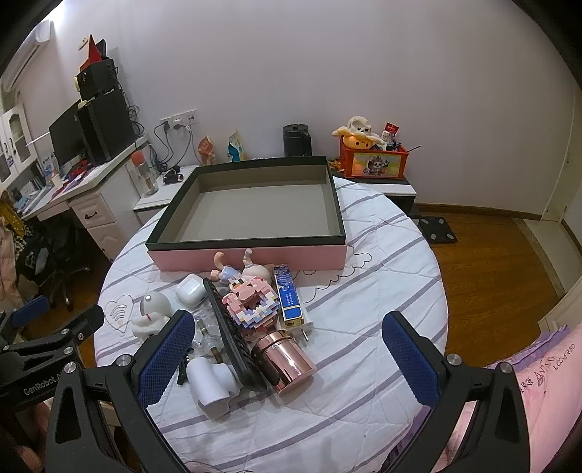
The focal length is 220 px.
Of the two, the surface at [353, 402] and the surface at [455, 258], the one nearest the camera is the surface at [353, 402].
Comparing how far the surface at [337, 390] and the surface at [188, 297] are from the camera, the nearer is the surface at [337, 390].
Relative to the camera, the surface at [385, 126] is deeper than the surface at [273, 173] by 60 cm.
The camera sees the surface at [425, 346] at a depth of 7 cm.
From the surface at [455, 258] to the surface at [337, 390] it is 139 cm.
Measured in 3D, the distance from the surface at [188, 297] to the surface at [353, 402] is 23 cm.
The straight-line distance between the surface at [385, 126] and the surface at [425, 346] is 131 cm.
